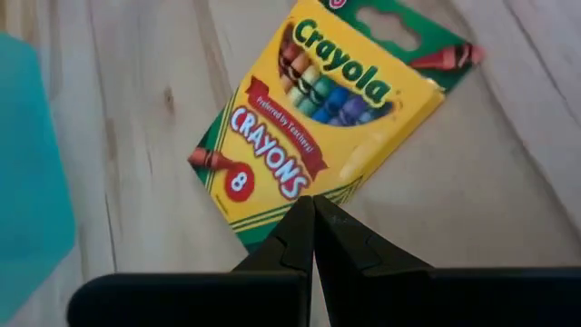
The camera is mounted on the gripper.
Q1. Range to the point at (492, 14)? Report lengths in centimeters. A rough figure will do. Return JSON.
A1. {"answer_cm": 10}

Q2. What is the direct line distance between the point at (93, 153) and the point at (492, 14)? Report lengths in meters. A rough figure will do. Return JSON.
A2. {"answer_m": 0.26}

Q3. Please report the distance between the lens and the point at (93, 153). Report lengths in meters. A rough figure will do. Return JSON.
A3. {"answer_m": 0.23}

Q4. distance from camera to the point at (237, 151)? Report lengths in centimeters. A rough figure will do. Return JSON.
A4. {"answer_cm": 14}

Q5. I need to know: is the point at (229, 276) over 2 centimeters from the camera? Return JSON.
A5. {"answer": true}

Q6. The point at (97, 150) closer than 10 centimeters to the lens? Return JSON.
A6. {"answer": false}

